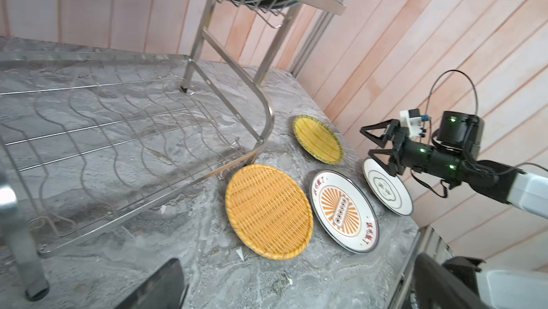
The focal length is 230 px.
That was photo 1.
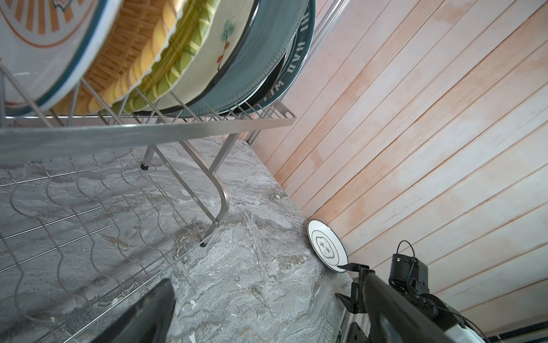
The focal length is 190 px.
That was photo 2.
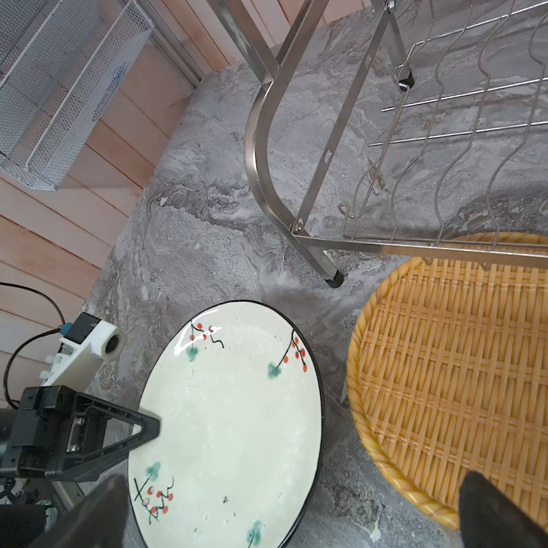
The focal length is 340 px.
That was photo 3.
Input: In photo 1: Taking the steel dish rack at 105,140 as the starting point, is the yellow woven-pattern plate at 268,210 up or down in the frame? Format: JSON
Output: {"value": "down"}
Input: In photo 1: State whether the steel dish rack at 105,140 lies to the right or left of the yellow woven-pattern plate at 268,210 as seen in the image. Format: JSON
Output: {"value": "left"}
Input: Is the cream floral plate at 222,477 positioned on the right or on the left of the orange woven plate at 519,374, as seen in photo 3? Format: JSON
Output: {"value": "left"}
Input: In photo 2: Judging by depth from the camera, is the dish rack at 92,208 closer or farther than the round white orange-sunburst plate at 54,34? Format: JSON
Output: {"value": "farther"}
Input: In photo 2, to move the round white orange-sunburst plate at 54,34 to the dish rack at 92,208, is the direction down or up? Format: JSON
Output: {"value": "down"}
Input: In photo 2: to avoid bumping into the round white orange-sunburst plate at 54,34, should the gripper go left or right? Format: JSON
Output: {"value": "right"}
